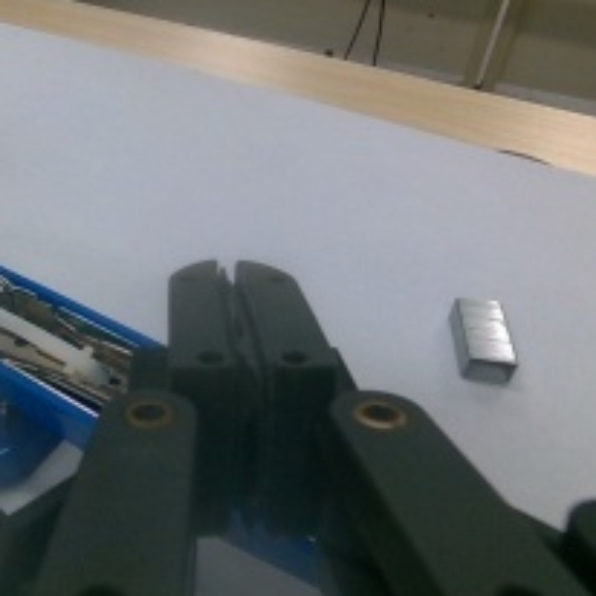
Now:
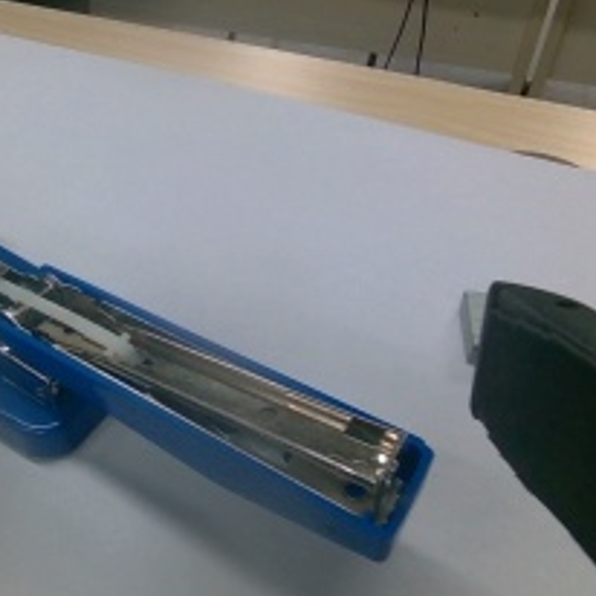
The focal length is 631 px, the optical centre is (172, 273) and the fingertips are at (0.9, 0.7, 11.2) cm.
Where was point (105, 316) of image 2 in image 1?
[63, 325]
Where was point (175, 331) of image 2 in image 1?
[143, 343]
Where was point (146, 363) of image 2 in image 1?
[112, 382]
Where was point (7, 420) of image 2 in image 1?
out of view
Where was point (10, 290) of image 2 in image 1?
out of view
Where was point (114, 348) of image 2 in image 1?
[74, 364]
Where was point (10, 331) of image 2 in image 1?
out of view
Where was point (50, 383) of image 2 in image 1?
out of view
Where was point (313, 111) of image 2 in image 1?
[286, 101]
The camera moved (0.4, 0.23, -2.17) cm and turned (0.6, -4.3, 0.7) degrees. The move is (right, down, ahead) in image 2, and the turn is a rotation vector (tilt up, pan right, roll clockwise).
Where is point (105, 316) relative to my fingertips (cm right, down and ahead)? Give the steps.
In image 1: (63, 325)
Lens distortion: small
Without the rotation = (63, 325) rotated by (-0.6, 4.3, -0.7) degrees = (112, 332)
Parallax in y = 332 − 316 = 16 px
Pixels from centre = 332 − 273 = 59 px
Depth = (focal length × move down − pixels from centre × move ahead) ÷ parallax = (631 × 0.23 − 59 × (-2.17)) ÷ 16 = (145.13 − (-128.03)) ÷ 16 = 273.16 ÷ 16 = 17.1 cm
Right of the camera = (x − centre x) × depth ÷ focal length = (105 − 172) × 17.1 ÷ 631 = -1.8 cm
Down from the camera = (y − centre y) × depth ÷ focal length = (316 − 273) × 17.1 ÷ 631 = 1.2 cm
From the fingertips = (right, down, depth) − fingertips = (-1.8, 1.2, 17.1) − (0.9, 0.7, 11.2) = (-2.7, 0.5, 5.9) cm
Between the fingers? no
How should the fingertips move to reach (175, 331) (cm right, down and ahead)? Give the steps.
In image 1: (143, 343)
Lens distortion: small
Without the rotation = (143, 343) rotated by (-0.6, 4.3, -0.7) degrees = (191, 350)
Parallax in y = 350 − 331 = 19 px
Pixels from centre = 350 − 273 = 77 px
Depth = (focal length × move down − pixels from centre × move ahead) ÷ parallax = (631 × 0.23 − 77 × (-2.17)) ÷ 19 = (145.13 − (-167.09)) ÷ 19 = 312.22 ÷ 19 = 16.4 cm
Right of the camera = (x − centre x) × depth ÷ focal length = (175 − 172) × 16.4 ÷ 631 = 0.1 cm
Down from the camera = (y − centre y) × depth ÷ focal length = (331 − 273) × 16.4 ÷ 631 = 1.5 cm
From the fingertips = (right, down, depth) − fingertips = (0.1, 1.5, 16.4) − (0.9, 0.7, 11.2) = (-0.8, 0.8, 5.2) cm
Between the fingers? no
